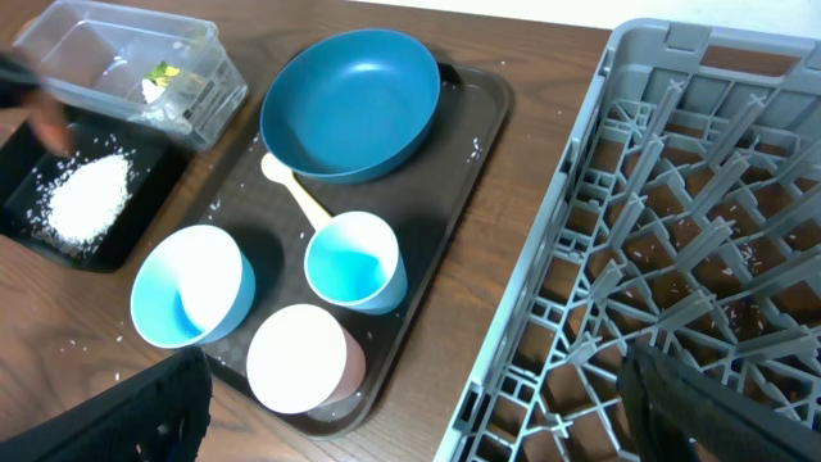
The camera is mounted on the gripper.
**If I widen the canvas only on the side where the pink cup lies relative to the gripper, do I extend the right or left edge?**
Left.

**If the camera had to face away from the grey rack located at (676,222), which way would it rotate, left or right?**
Left.

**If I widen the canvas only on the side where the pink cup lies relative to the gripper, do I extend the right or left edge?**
Left.

